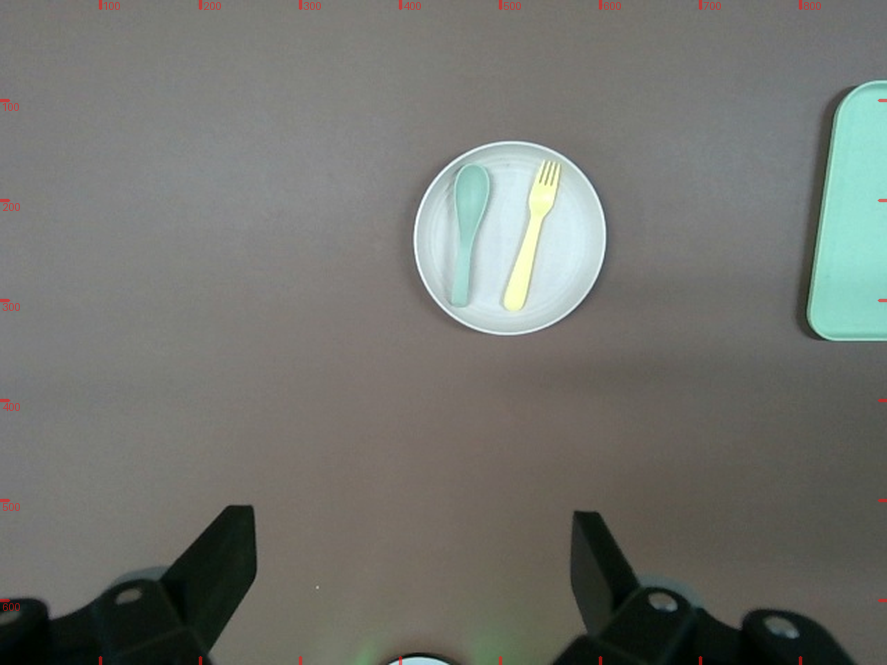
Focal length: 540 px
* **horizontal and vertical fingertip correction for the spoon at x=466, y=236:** Right by 29mm, up by 135mm.
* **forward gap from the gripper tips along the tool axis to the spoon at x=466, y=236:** 420mm.
